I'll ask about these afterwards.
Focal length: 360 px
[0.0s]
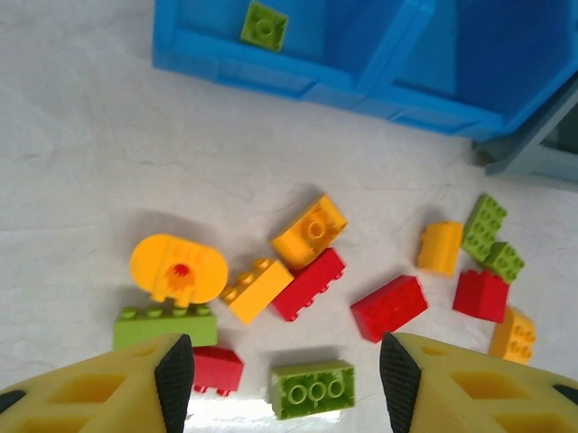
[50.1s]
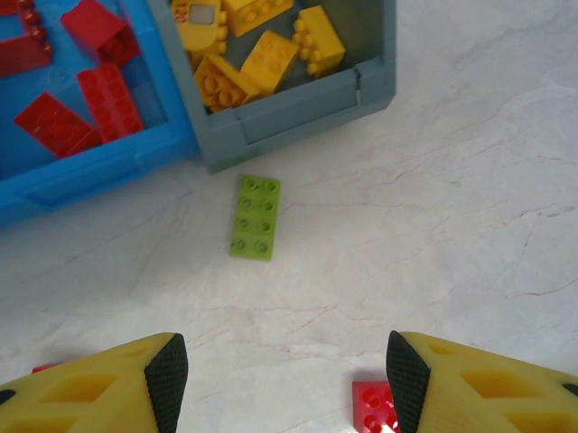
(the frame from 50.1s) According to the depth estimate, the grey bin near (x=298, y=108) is 9.7 inches from the camera.
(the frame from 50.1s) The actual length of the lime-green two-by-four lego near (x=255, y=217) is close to 2.5 inches.
